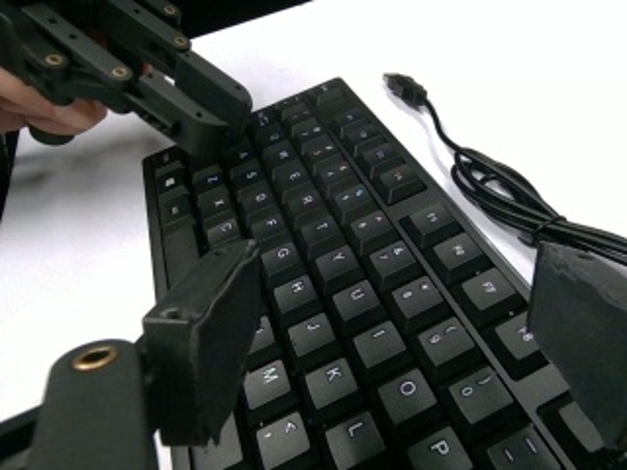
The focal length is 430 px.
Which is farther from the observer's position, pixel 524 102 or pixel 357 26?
pixel 357 26

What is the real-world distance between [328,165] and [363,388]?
10.9 centimetres

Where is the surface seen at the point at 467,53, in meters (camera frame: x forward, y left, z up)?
(0.282, -0.105, 0.124)

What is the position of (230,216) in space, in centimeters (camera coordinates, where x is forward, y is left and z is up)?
(19.9, 3.7, 0.9)

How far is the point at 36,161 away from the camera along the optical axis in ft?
1.021

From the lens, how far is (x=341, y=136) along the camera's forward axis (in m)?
0.218

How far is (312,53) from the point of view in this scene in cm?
33.2

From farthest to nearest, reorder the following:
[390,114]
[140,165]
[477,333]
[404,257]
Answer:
[140,165] → [390,114] → [404,257] → [477,333]

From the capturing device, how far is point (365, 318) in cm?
14.6

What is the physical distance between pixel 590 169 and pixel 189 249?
0.189 metres

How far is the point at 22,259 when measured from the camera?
24.2 centimetres

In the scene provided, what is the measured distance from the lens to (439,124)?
0.726 ft

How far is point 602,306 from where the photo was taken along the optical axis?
6.8cm

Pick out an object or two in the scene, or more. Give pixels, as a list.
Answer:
- cable (526, 206)

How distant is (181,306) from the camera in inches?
2.71

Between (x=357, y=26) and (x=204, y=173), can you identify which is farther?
(x=357, y=26)

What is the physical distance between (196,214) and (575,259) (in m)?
0.171

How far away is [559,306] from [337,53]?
288mm
